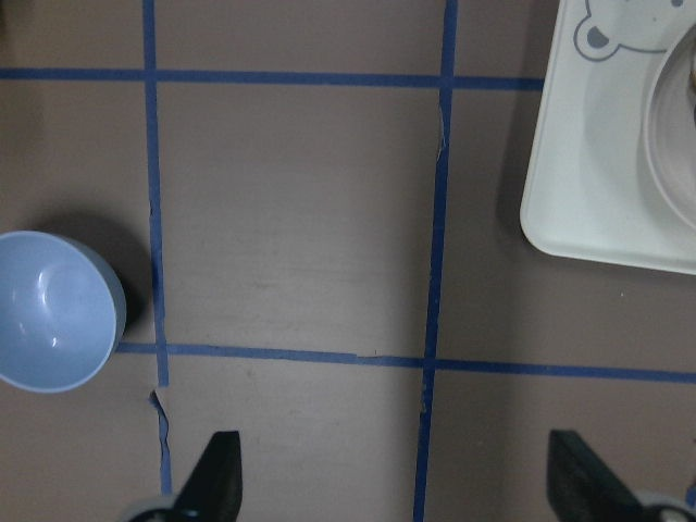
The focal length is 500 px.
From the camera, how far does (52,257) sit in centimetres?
43.0

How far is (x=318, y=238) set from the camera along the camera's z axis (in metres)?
0.43

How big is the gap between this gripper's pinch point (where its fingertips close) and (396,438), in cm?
31.5

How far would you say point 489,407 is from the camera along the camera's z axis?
1.462 feet

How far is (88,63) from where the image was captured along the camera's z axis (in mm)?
416

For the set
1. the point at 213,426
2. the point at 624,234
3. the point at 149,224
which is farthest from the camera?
the point at 213,426

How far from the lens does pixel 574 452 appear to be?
0.13 meters

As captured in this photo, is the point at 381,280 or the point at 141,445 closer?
the point at 381,280

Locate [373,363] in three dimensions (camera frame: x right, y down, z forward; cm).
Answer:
(2.0, 8.9, 44.6)

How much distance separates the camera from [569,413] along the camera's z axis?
0.44 m

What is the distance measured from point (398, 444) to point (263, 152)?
0.931 feet

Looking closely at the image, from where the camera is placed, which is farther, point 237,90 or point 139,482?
point 139,482

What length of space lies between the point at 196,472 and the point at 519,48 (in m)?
0.39

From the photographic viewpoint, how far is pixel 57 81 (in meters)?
0.42

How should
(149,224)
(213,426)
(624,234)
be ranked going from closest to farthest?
(624,234), (149,224), (213,426)

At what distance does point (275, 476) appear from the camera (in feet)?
1.55

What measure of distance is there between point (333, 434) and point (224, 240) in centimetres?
20.0

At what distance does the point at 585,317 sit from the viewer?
1.396 feet

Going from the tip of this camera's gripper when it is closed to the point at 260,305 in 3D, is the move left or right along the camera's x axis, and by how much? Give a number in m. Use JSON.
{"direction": "left", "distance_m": 0.092}

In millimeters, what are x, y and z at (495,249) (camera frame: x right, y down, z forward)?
(121, -11, 421)

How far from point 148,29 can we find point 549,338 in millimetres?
420

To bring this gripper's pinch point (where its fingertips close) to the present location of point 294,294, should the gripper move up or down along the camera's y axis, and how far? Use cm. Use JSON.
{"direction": "up", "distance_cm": 3.0}

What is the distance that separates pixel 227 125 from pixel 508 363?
313 millimetres

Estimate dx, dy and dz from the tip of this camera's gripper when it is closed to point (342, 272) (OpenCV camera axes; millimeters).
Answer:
(-20, -49, 273)

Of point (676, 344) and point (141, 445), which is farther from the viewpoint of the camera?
point (141, 445)

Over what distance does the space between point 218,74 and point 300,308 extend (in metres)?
0.21

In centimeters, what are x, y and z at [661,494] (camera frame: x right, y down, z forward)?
(27.5, 20.5, 44.4)
